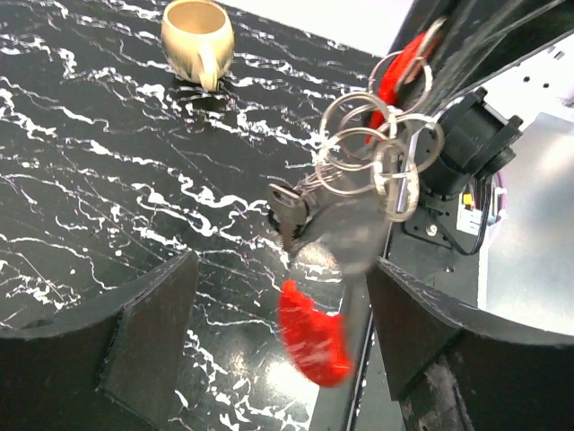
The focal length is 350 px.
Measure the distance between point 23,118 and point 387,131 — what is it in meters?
0.530

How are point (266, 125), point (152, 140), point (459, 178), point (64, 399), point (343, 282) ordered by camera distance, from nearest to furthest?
1. point (64, 399)
2. point (343, 282)
3. point (459, 178)
4. point (152, 140)
5. point (266, 125)

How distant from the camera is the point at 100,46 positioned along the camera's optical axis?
0.545 metres

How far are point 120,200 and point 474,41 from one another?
41.8 cm

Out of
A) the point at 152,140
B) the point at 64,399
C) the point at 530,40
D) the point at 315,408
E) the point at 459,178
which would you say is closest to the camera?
the point at 64,399

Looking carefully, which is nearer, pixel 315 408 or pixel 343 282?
pixel 315 408

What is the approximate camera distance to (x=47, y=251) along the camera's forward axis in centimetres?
38.0

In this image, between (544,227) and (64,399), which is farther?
(544,227)

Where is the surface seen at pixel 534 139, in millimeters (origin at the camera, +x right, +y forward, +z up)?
(420, 588, 135)

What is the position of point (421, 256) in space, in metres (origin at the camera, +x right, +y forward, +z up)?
(0.169, 0.444, -0.048)

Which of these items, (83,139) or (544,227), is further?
(544,227)

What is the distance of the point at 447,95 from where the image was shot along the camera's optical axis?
109mm

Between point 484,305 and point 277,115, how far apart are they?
0.381 metres

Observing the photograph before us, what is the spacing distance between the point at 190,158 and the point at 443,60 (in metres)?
0.411

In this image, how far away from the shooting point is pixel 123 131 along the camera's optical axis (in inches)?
18.62

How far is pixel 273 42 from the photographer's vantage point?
2.007 ft

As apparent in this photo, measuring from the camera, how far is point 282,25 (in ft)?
2.095

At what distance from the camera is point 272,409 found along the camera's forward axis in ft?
1.117

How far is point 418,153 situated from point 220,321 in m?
0.366

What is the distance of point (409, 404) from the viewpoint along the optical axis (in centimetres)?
10.3

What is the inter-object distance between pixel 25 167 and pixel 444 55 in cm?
49.3

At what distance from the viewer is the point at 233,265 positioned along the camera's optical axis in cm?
40.5

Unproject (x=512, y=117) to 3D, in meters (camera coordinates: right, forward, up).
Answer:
(0.233, 0.360, 0.106)
